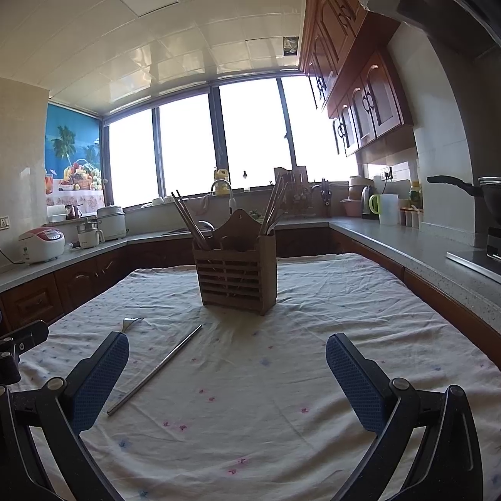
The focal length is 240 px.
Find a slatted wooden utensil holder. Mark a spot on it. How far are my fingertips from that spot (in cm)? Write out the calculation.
Where the fingertips would meet: at (227, 330), depth ≈ 12.9 cm
Slatted wooden utensil holder: at (236, 273), depth ≈ 41.8 cm
Ahead = object depth − fingertip depth = 41.8 − 12.9 = 28.9 cm
Right of the fingertips ≈ 1.8 cm
Down from the fingertips ≈ -2.0 cm
Distance = √(ahead² + right² + down²) = √(28.9² + 1.8² + (-2.0)²) = 29.0 cm
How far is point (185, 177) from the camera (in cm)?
221.5
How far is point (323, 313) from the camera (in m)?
0.376
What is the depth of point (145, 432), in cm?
17.6
